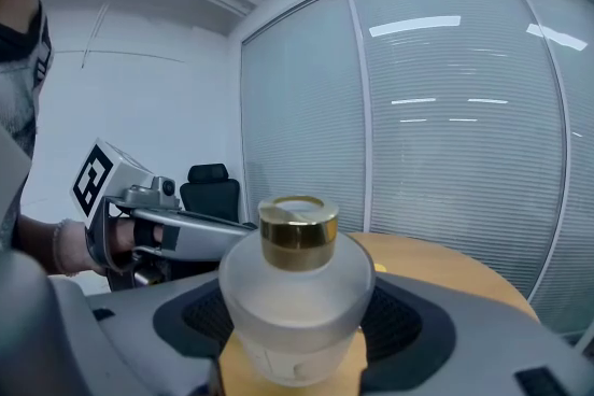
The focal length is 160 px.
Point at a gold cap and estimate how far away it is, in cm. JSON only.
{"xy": [298, 227], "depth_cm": 5.5}
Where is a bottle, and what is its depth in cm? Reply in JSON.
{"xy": [296, 282], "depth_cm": 5.7}
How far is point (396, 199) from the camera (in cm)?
76.8
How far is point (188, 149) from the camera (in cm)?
126.8
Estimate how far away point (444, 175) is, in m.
0.606
